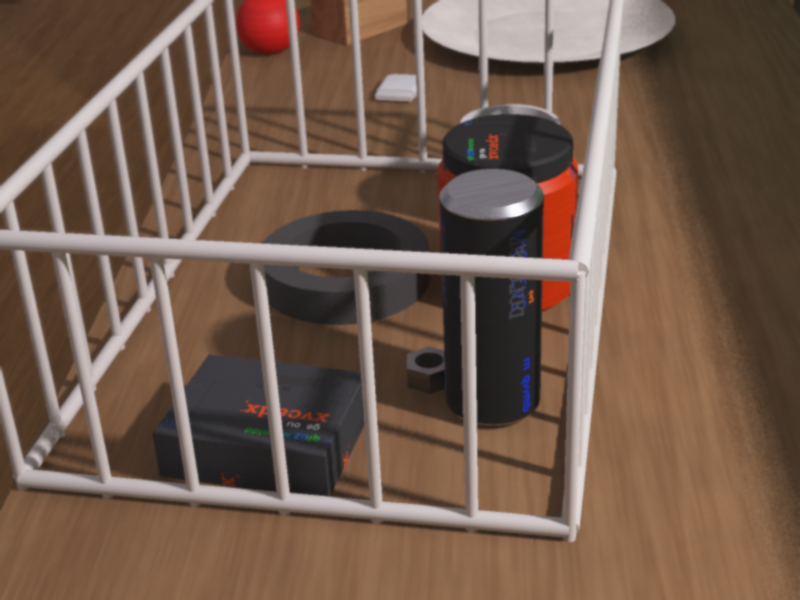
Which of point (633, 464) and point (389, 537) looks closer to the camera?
point (389, 537)

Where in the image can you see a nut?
(426, 370)

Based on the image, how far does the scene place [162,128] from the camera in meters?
2.73

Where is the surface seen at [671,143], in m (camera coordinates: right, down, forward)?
(0.215, -0.124, 1.004)

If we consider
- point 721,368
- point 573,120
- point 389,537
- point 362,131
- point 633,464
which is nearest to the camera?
point 389,537

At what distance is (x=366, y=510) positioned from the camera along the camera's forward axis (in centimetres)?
62.3

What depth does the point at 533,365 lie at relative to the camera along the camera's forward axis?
678 mm

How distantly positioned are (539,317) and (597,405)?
0.07 meters

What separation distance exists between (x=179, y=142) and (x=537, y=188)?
0.30m

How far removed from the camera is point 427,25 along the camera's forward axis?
1.22m

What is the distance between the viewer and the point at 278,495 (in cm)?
63.0

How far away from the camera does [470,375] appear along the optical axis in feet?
1.87

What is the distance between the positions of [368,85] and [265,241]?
34.5 cm

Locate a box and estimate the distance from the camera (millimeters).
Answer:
(243, 425), 653 millimeters

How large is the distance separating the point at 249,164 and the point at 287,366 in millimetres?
342

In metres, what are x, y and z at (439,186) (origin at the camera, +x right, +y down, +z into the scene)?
(0.024, -0.070, 0.775)

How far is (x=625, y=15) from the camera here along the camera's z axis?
49.15 inches

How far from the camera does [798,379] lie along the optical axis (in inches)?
28.27

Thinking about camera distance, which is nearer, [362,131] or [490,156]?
[490,156]
